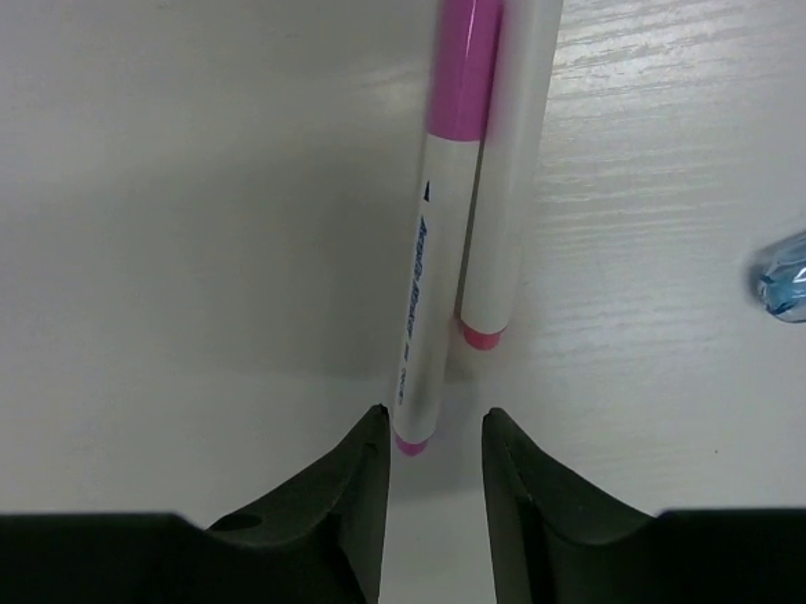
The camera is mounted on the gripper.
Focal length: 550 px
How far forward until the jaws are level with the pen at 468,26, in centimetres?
4.8 centimetres

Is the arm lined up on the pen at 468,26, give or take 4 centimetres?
no

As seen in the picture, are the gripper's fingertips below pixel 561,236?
yes

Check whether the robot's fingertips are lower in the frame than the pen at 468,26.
yes

